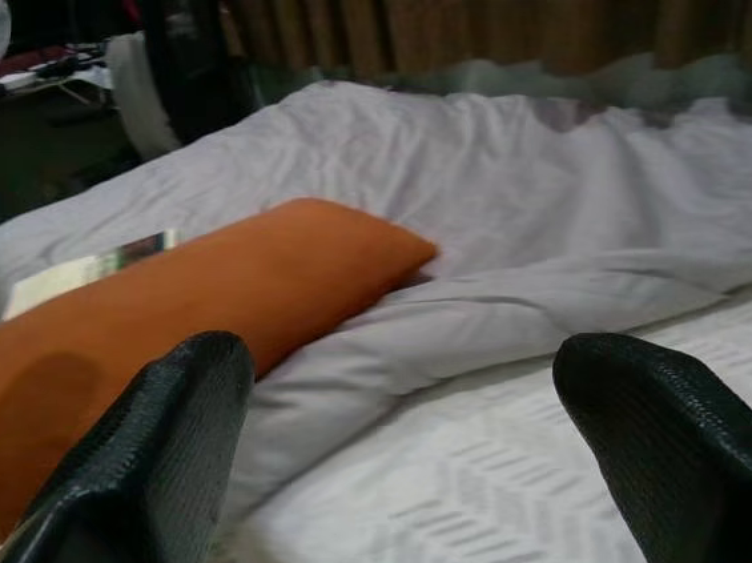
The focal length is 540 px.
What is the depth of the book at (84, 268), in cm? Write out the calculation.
Real size ≈ 28.4 cm
Edges: (6, 303), (173, 230)
Size in the image = sqrt((173 - 6)^2 + (303 - 230)^2) = 182 px
Distance = focal length * real size / size in the image = 540 * 28.4 / 182 = 84.3 cm
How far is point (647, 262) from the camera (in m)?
0.493
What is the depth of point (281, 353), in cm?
48.8
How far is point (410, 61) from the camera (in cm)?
114.2
